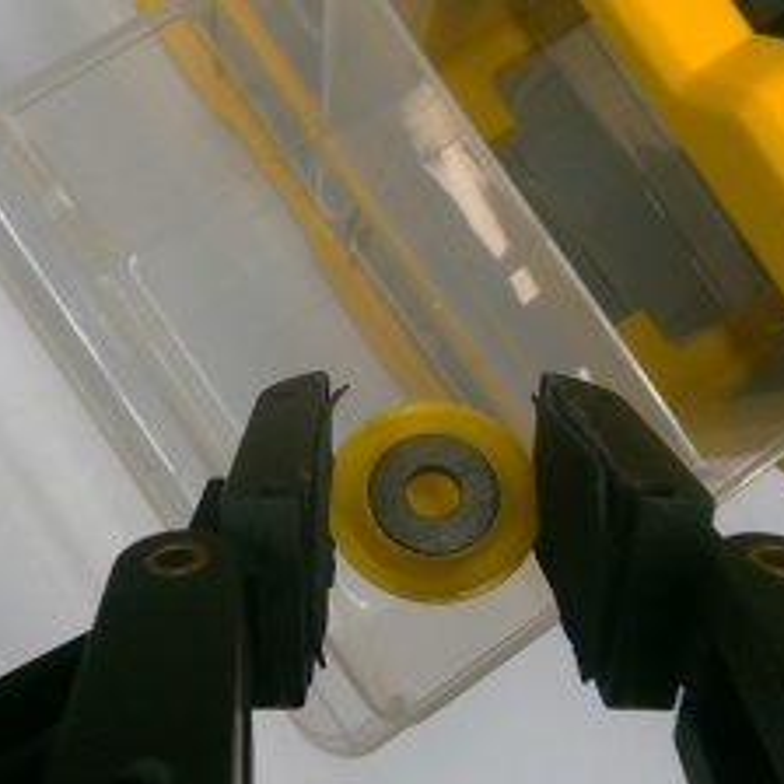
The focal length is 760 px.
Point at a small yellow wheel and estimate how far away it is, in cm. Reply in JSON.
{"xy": [432, 509], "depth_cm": 9.5}
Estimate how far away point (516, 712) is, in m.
0.41
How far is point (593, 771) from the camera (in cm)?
41.2
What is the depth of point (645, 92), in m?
0.13
